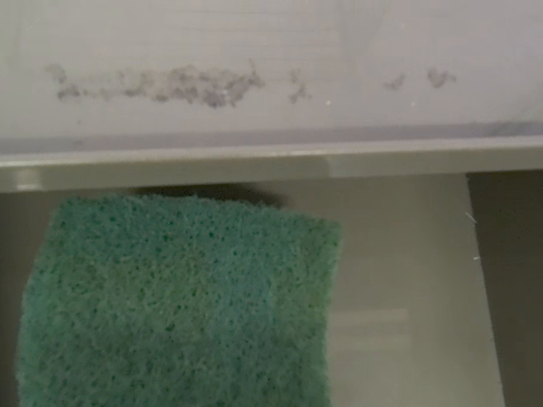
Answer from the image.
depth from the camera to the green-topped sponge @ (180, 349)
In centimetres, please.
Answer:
7.6 centimetres.
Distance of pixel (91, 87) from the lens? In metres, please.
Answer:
0.084 metres.
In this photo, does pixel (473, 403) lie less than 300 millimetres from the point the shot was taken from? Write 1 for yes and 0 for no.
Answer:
1
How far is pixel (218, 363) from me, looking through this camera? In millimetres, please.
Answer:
77 millimetres.
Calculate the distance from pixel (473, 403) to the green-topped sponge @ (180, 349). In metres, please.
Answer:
0.113 metres.
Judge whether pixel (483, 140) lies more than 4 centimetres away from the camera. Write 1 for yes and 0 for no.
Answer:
1
